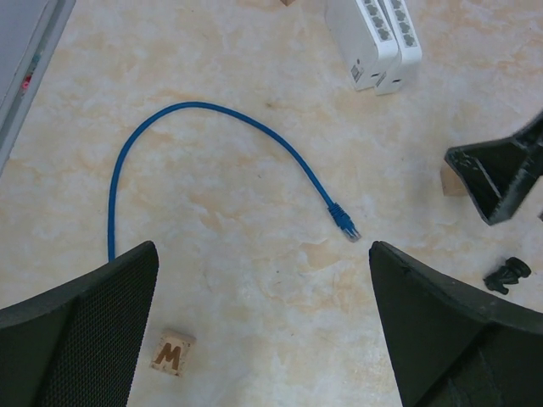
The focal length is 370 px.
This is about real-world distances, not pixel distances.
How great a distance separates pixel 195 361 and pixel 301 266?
0.133 meters

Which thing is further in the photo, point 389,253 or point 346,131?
point 346,131

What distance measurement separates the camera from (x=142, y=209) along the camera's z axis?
36.0 centimetres

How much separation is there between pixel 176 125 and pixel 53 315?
333mm

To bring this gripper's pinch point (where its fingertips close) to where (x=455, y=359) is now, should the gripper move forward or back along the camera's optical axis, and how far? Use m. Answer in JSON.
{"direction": "back", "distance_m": 0.066}

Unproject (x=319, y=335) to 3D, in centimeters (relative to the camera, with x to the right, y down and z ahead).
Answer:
(4.6, 12.7, 35.3)

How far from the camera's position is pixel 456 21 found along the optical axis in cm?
46.5

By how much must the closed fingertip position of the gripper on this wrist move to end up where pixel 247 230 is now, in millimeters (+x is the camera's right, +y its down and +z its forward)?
(-21, 7, 219)

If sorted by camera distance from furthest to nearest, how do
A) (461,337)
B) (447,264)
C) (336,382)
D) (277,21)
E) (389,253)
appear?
(277,21) > (447,264) > (336,382) > (389,253) > (461,337)

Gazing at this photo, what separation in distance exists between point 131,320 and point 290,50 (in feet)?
1.250

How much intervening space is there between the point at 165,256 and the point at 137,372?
0.348 ft

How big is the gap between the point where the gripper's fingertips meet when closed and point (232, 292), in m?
0.217

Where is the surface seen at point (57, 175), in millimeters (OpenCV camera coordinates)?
(-213, -27, 358)

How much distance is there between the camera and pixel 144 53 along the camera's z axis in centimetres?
40.1

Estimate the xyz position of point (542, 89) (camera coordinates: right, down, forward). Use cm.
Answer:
(33.5, -14.1, 45.6)

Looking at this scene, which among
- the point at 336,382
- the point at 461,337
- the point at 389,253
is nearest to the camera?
the point at 461,337

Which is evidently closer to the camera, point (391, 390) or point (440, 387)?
point (440, 387)

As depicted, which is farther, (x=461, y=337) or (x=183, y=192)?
(x=183, y=192)

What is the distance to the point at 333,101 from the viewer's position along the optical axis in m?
0.416

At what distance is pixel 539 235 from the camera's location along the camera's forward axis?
16.04 inches

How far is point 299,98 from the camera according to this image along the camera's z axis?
0.411 meters

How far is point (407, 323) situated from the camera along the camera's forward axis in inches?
4.34

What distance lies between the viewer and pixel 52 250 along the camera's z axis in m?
0.341

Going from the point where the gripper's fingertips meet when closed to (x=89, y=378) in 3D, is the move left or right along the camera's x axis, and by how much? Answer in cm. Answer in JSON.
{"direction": "left", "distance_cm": 4.2}

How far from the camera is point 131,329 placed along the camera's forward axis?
0.387 feet

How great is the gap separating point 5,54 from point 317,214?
0.382 meters

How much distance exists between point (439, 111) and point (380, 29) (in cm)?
12.8
